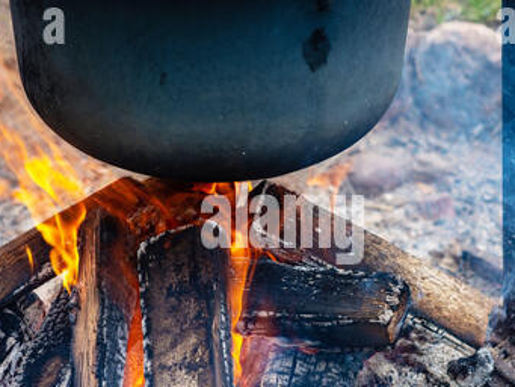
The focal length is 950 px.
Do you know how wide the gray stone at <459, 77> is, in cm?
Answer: roughly 18 cm
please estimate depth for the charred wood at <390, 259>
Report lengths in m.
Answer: roughly 1.04 m
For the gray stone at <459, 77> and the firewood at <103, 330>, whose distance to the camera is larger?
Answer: the gray stone
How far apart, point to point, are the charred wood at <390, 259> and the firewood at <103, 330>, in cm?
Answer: roughly 32 cm
